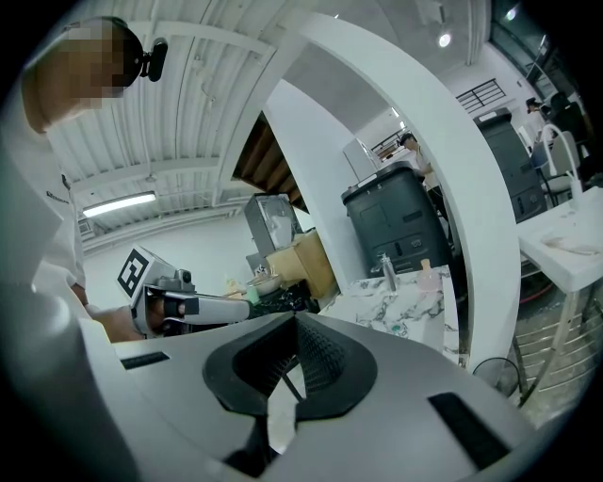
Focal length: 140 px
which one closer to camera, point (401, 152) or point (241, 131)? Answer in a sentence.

Checking point (401, 152) against point (241, 131), the one with less depth is point (241, 131).

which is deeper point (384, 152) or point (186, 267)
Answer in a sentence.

Between point (384, 152) and point (186, 267), the object deeper in the scene is point (384, 152).

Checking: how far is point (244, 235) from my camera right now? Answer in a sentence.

From the lens, point (244, 235) is about 3.60 meters away.

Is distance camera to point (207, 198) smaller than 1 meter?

No

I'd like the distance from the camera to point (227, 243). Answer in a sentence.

Point (227, 243) has a depth from the camera of 3.31 meters.

